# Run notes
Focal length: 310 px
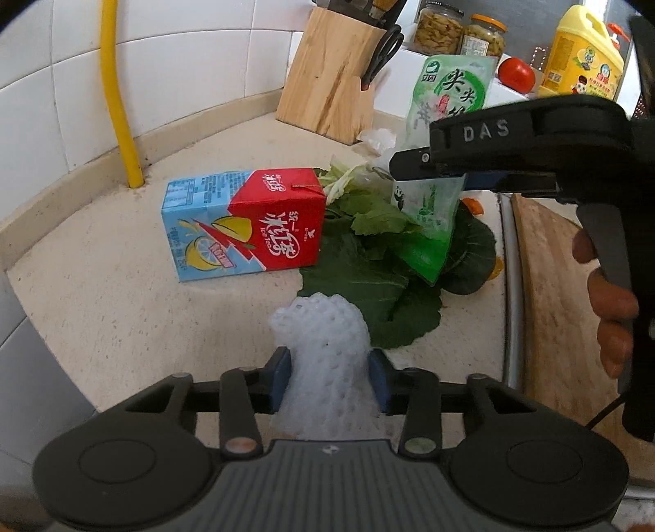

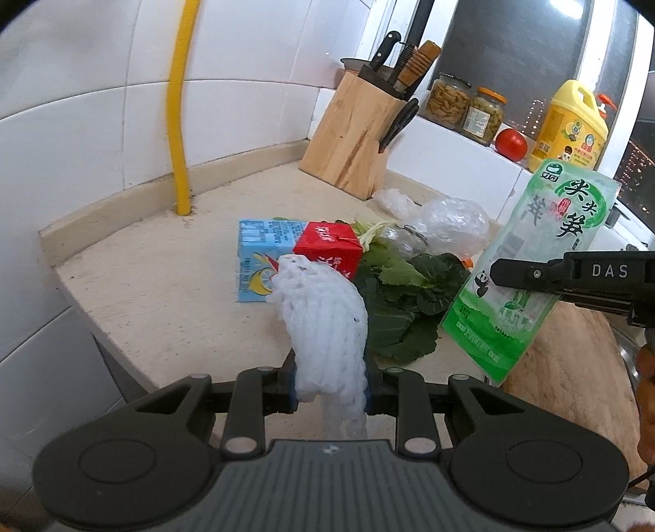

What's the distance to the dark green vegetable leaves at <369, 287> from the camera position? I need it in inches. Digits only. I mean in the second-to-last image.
8.5

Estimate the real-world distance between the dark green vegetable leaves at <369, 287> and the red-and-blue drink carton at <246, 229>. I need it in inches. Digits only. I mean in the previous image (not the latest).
3.7

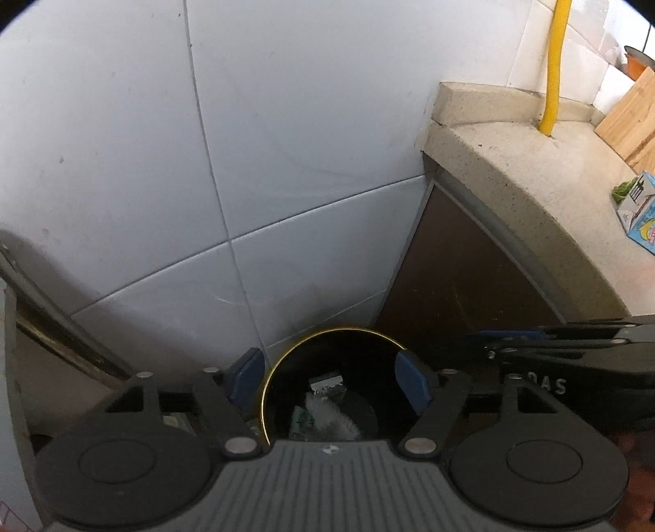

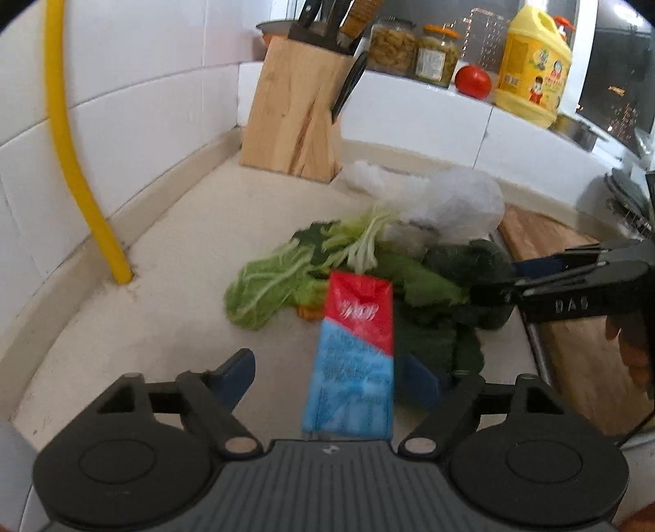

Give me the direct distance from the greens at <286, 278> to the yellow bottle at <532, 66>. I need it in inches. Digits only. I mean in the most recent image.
20.5

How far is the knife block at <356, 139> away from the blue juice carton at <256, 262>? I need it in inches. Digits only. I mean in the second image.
13.5

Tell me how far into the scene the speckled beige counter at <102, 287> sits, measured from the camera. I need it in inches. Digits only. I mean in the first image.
7.4

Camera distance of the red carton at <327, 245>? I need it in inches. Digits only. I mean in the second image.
10.0

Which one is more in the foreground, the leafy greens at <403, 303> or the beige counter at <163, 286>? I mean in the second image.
beige counter

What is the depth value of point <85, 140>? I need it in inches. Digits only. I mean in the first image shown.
8.7

